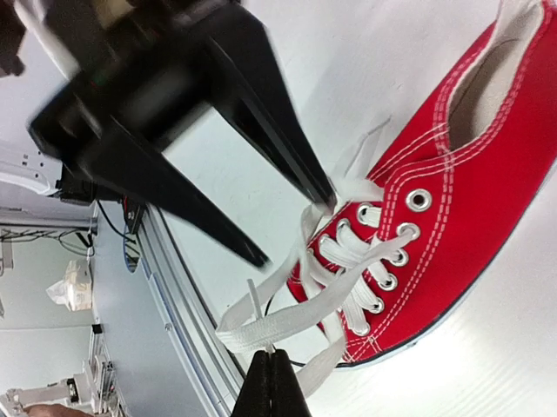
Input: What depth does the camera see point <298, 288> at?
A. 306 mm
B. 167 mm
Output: B.
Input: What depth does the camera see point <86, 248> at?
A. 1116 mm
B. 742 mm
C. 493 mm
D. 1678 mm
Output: B.
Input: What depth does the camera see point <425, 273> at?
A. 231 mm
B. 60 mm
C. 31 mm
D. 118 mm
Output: D.
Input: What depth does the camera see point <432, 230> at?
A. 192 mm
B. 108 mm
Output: B.
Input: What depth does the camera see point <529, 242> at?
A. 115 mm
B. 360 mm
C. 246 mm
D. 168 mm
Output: A.
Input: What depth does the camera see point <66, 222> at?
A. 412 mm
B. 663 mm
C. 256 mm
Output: B.
